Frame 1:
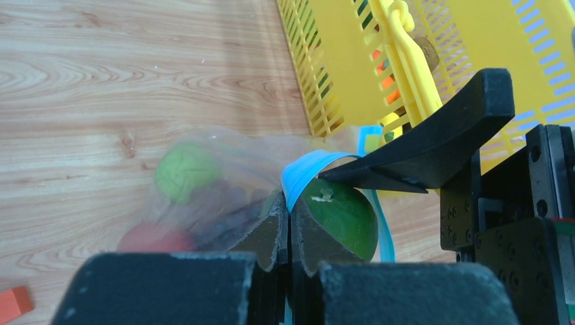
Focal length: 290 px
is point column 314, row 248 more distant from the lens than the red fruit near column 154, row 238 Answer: no
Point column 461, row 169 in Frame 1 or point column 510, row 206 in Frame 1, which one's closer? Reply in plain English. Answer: Point column 510, row 206 in Frame 1 and point column 461, row 169 in Frame 1 differ in depth, and the closer of them is point column 510, row 206 in Frame 1.
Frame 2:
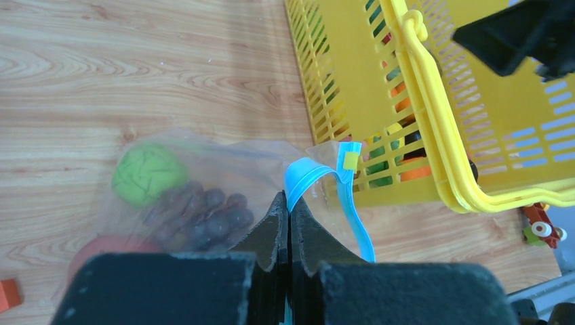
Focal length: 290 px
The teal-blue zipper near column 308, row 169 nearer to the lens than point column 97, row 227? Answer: yes
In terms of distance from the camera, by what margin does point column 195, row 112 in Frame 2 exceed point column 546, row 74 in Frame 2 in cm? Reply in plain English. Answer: Seen from the camera, point column 195, row 112 in Frame 2 lies further off than point column 546, row 74 in Frame 2 by about 12.6 cm.
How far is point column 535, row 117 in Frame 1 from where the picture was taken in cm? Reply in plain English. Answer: The distance from the camera to point column 535, row 117 in Frame 1 comes out to 43.3 cm.
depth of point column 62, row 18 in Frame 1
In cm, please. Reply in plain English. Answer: The distance from the camera to point column 62, row 18 in Frame 1 comes out to 36.4 cm.
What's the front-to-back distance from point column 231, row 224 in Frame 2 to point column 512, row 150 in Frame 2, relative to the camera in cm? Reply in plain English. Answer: Relative to point column 231, row 224 in Frame 2, point column 512, row 150 in Frame 2 is further back by 9.4 cm.
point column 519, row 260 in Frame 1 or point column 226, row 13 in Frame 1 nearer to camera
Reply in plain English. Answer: Out of point column 519, row 260 in Frame 1 and point column 226, row 13 in Frame 1, closest to the camera is point column 519, row 260 in Frame 1.
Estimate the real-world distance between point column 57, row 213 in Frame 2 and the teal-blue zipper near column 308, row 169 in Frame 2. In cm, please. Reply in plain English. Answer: The straight-line distance between point column 57, row 213 in Frame 2 and the teal-blue zipper near column 308, row 169 in Frame 2 is 30.3 cm.
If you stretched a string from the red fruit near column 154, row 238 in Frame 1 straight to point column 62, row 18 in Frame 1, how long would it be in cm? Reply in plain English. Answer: Going straight from the red fruit near column 154, row 238 in Frame 1 to point column 62, row 18 in Frame 1 covers 30.2 cm.
